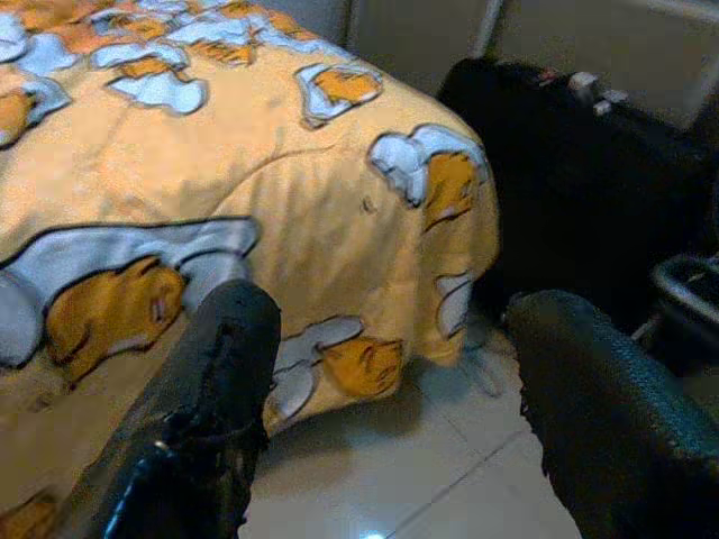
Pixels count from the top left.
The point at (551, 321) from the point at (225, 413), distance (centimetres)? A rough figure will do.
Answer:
around 6 cm
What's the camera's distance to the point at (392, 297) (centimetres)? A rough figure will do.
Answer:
around 69 cm
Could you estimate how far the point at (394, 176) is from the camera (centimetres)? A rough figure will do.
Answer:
around 63 cm
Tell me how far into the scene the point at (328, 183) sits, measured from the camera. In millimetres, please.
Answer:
around 574 mm
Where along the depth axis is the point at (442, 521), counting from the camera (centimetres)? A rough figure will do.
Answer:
around 82 cm
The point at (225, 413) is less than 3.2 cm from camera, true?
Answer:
no
